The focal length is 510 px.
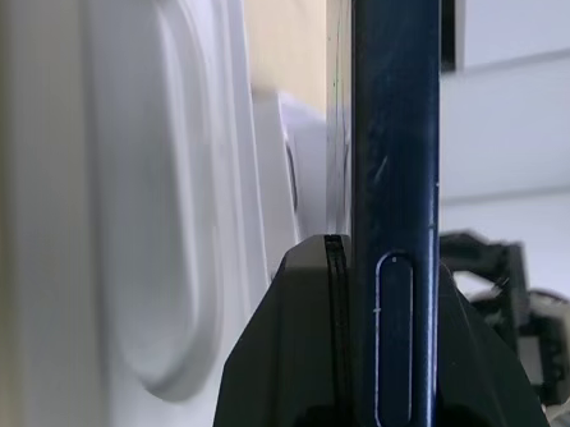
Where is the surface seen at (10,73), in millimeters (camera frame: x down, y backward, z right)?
(-29, -106, -57)

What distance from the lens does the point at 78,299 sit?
11.4 centimetres

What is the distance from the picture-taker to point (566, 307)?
0.219 m

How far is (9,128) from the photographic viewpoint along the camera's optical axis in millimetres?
104

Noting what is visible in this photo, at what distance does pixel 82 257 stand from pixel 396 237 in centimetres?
8.4

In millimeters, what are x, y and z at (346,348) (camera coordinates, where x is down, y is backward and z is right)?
(18, -66, 8)

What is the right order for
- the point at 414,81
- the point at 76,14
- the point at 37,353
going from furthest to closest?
the point at 76,14 → the point at 37,353 → the point at 414,81

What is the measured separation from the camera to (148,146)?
0.154 m

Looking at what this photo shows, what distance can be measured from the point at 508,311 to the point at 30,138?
199mm

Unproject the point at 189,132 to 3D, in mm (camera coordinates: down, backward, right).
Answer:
(-29, -181, -34)

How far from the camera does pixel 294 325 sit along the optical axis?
0.067 metres

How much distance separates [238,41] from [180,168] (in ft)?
0.285

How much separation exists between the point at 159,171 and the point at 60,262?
54 mm

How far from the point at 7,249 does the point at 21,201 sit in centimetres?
1.0

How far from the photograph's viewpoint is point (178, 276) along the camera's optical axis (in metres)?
0.162

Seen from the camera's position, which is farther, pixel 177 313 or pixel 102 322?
pixel 177 313

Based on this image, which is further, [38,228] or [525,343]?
[525,343]

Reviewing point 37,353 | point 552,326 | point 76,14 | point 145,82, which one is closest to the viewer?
point 37,353

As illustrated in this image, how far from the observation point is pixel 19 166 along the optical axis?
0.105 metres

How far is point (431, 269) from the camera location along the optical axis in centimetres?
5.8

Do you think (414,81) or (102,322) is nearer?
(414,81)

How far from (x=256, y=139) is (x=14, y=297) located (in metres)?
0.155

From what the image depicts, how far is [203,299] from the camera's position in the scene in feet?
0.577
